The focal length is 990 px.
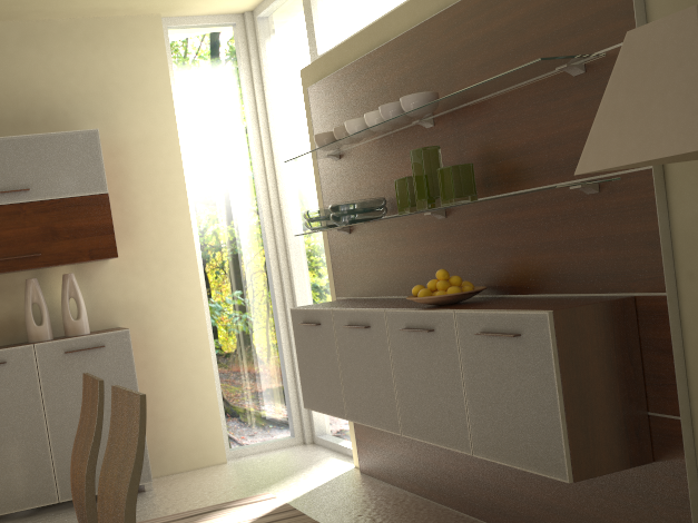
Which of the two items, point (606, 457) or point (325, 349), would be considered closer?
point (606, 457)

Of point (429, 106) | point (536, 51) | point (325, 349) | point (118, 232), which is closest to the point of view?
point (536, 51)

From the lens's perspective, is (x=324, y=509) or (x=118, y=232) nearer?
(x=324, y=509)

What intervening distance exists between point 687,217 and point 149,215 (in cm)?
403

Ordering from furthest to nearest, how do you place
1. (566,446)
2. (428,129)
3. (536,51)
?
1. (428,129)
2. (536,51)
3. (566,446)

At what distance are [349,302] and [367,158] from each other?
76 centimetres

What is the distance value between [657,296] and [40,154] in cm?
390

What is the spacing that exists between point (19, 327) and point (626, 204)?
13.4 ft

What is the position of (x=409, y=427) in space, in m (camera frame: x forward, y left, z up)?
(4.26, -0.26, -0.72)

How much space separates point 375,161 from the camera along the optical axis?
5021 millimetres

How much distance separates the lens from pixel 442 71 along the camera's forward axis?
4.30 m

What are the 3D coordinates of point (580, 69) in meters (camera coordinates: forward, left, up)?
(3.43, -0.78, 0.65)

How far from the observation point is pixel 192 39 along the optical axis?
6690 mm

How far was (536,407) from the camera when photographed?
11.0 ft

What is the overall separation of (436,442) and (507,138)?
49.3 inches

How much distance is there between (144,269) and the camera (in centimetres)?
638

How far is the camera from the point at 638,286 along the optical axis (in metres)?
3.32

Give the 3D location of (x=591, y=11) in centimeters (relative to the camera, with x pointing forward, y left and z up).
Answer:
(337, -80, 82)

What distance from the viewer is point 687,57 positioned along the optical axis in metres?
2.39

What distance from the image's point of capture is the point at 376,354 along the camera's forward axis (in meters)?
4.47

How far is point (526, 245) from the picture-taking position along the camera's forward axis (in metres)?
3.89

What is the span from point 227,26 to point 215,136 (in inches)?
29.7

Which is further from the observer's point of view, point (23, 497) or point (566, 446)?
point (23, 497)
